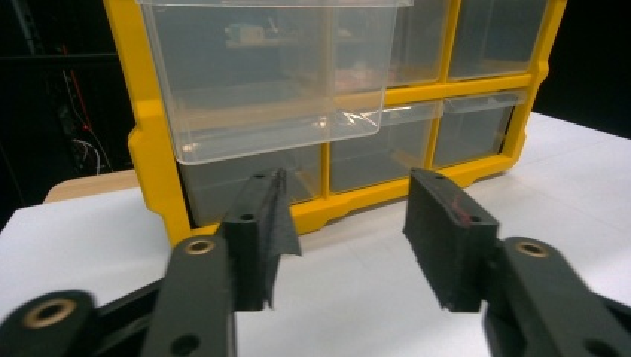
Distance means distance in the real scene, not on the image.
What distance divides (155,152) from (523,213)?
34.3 cm

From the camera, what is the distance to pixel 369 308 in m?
0.22

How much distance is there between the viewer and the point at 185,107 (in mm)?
153

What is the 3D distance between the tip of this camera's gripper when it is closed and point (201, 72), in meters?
0.09

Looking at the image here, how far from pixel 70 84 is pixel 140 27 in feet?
5.37

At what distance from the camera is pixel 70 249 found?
27.7 cm

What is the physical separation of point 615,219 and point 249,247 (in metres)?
0.40

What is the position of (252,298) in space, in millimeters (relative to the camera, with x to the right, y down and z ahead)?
(-16, 29, 79)

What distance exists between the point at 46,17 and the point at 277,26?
171.8 cm

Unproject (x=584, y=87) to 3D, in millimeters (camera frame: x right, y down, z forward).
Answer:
(849, -291, 1014)

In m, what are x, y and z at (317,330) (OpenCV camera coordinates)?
(0.001, 0.098, 0.208)

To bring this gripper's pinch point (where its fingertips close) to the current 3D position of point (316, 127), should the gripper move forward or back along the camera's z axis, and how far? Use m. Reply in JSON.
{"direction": "forward", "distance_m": 0.070}

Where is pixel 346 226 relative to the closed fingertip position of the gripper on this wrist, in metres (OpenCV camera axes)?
(0.019, 0.038, 0.194)

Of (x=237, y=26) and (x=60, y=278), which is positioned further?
(x=60, y=278)

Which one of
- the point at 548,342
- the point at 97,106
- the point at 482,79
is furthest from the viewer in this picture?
the point at 97,106

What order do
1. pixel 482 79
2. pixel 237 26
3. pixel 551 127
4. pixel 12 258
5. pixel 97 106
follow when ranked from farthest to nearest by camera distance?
pixel 97 106, pixel 551 127, pixel 482 79, pixel 12 258, pixel 237 26

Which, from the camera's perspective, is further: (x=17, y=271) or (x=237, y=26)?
(x=17, y=271)

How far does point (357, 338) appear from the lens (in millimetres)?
204

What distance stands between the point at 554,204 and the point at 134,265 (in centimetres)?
41.4

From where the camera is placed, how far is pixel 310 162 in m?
0.29

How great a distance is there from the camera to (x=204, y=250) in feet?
0.23

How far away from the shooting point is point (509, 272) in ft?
0.21

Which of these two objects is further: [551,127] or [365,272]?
[551,127]

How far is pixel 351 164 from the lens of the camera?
30.8cm

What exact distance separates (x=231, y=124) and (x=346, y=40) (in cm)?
7.5

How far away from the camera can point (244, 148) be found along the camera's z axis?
6.61 inches

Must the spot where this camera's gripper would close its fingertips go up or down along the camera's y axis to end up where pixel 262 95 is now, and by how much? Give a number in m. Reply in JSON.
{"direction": "up", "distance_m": 0.051}
